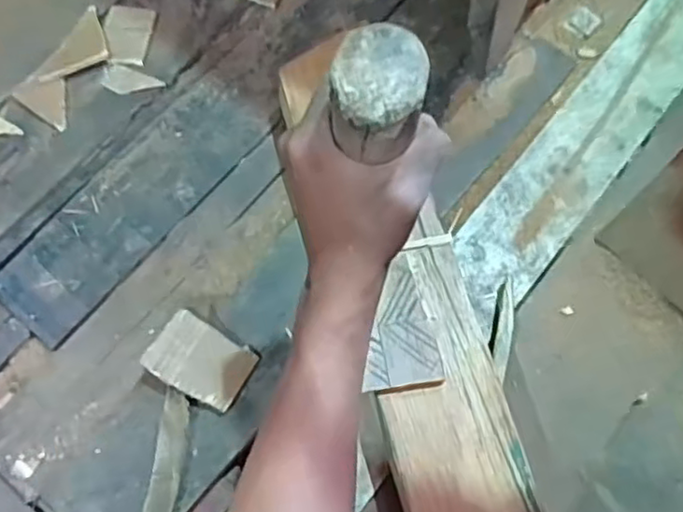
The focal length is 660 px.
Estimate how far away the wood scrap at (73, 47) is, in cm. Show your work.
Opposite edges: (96, 9), (36, 80)
Actual size ≈ 9.5 cm
Size in pixels = √((96 - 36)² + (80 - 9)²) = 93 px
Distance = focal length × actual size / size in pixels = 660 × 9.5 / 93 = 67.4 cm
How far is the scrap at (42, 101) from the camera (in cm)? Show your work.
Opposite edges: (11, 97), (66, 97)
Actual size ≈ 5.6 cm
Size in pixels = 66 - 11 = 55 px
Distance = focal length × actual size / size in pixels = 660 × 5.6 / 55 = 67.2 cm
